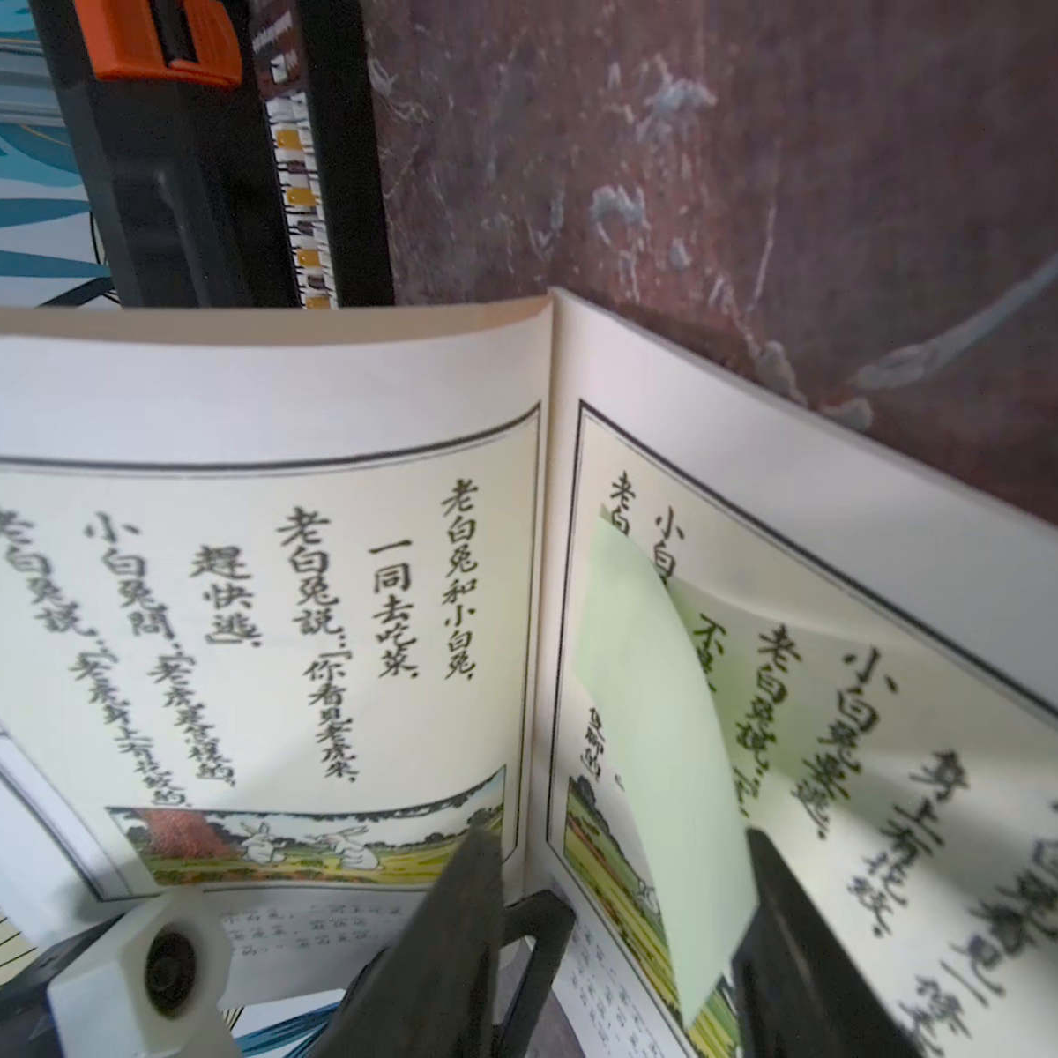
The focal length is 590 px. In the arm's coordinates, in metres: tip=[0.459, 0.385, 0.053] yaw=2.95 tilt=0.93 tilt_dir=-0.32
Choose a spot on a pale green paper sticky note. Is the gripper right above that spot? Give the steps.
Pale green paper sticky note: pixel (639, 670)
Where the gripper would land: (750, 766)
Offset right in the picture: about -0.028 m
Offset up in the picture: about 0.007 m
Picture right, in the arm's axes = (cos(yaw), sin(yaw)) = (cos(2.95), sin(2.95)) = (-0.982, 0.190)
Picture up, in the arm's axes = (-sin(yaw), cos(yaw)) = (-0.190, -0.982)
Move = offset right * picture right + offset up * picture up = -0.028 * (-0.982, 0.190) + 0.007 * (-0.190, -0.982) = (0.026, -0.012) m
Target = tip + move = (0.459, 0.385) + (0.026, -0.012) = (0.485, 0.373) m
Length of the move = sqrt(0.026^2 + (-0.012)^2) = 0.029 m
Lined up (within 0.02 m)? 0.029 >= 0.02, so no
